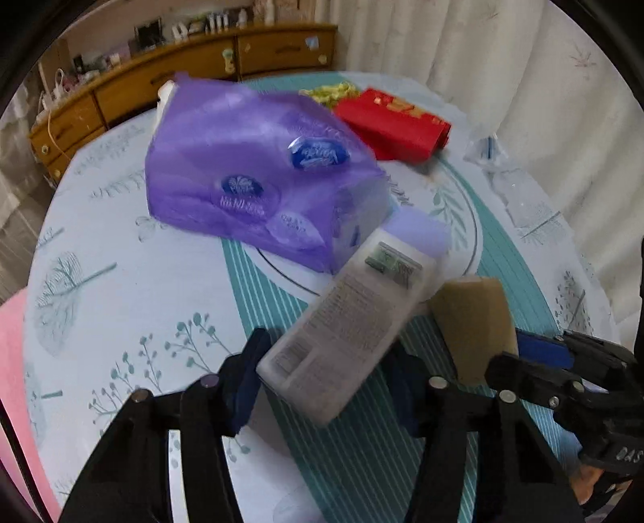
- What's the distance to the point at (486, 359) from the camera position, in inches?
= 4
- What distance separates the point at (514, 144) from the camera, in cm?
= 28
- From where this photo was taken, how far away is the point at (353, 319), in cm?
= 10
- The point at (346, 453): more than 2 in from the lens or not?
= Yep.
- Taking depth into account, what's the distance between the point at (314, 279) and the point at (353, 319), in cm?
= 5
